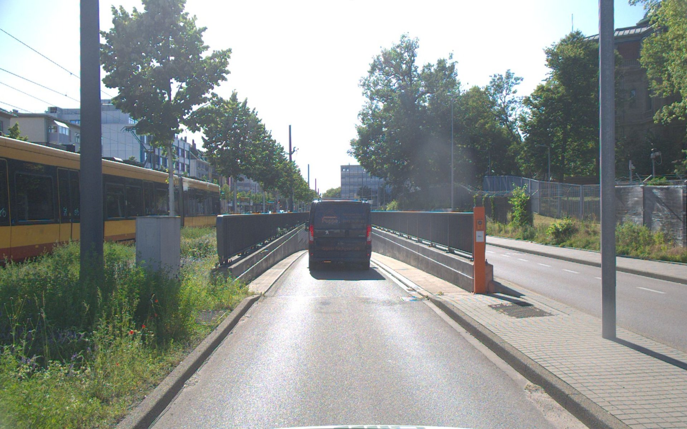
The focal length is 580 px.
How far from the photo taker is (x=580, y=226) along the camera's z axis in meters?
25.4

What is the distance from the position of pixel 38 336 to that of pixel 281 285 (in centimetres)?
819

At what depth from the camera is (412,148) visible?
6710cm

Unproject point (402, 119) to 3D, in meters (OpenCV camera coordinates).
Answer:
(6.19, -10.18, 67.72)

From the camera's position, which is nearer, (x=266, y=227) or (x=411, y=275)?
(x=411, y=275)

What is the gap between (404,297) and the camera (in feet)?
37.8

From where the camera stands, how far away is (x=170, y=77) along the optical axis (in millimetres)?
12793

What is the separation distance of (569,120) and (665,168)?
949cm

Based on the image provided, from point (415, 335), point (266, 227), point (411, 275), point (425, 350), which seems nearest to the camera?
point (425, 350)

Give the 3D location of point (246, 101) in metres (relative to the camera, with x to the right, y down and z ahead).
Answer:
(-4.18, -4.25, 23.45)

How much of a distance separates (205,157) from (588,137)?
139ft

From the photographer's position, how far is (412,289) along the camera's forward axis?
13.2 m

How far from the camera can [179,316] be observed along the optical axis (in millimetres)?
7085

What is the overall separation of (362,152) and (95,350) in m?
74.8

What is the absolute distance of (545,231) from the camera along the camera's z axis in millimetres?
28405

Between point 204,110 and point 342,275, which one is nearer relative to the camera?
point 204,110

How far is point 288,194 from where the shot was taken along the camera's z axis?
53224 millimetres

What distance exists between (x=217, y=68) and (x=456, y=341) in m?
8.90

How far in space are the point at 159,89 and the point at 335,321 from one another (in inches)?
296

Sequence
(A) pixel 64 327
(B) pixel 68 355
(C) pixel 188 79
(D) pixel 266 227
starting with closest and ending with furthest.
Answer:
(B) pixel 68 355
(A) pixel 64 327
(C) pixel 188 79
(D) pixel 266 227

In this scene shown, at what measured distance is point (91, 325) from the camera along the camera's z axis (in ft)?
20.5

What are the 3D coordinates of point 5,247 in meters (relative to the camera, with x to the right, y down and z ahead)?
(-8.34, 0.85, 14.03)

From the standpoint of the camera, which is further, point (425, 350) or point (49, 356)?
point (425, 350)
